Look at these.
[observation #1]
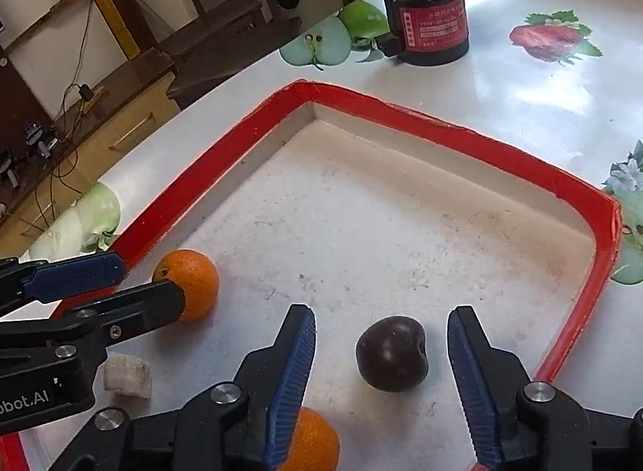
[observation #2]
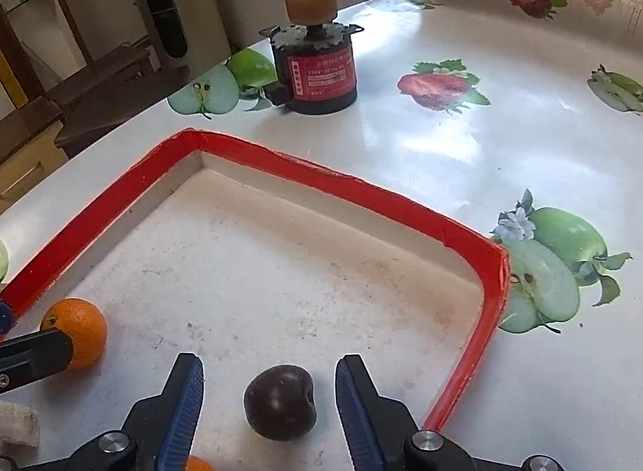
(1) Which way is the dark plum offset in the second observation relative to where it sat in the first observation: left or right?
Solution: Left
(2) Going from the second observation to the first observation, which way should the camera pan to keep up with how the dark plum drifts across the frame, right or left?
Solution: Right
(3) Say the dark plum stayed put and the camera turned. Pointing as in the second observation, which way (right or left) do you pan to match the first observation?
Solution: Left
